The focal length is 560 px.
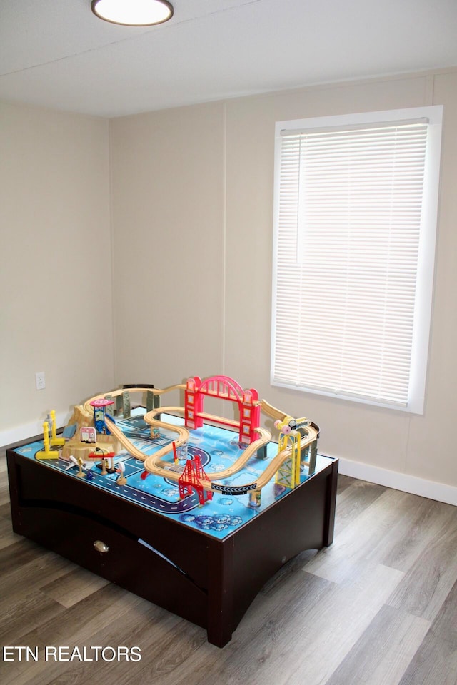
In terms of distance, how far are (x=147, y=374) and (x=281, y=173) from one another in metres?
1.65

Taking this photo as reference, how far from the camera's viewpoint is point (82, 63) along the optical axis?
2500mm

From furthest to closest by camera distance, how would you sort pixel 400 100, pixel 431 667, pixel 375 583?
1. pixel 400 100
2. pixel 375 583
3. pixel 431 667

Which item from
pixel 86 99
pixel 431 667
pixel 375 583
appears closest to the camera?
pixel 431 667

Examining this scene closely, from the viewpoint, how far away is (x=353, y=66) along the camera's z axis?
2.52 m

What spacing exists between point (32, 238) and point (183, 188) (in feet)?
3.21

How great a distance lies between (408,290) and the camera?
2729 millimetres

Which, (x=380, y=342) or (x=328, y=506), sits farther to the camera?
(x=380, y=342)

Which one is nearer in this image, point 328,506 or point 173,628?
point 173,628

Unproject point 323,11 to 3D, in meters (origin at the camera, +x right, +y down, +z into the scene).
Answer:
(0.32, -1.11, 1.87)

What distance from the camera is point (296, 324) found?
3.13 m

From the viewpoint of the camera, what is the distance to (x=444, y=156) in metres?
2.55

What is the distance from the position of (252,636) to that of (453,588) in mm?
814

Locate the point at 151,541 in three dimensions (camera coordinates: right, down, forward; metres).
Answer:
(-0.26, 0.67, 1.88)

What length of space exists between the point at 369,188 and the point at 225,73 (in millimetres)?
885

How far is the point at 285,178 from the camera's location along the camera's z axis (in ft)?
10.0

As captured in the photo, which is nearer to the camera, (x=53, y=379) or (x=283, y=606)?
(x=283, y=606)

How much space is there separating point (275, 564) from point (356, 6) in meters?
1.91

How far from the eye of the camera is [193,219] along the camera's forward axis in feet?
11.4

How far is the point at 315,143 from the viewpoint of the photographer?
2910mm

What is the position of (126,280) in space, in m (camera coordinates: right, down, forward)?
(-0.70, -0.43, 3.88)

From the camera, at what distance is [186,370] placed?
367cm

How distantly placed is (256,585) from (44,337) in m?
2.29
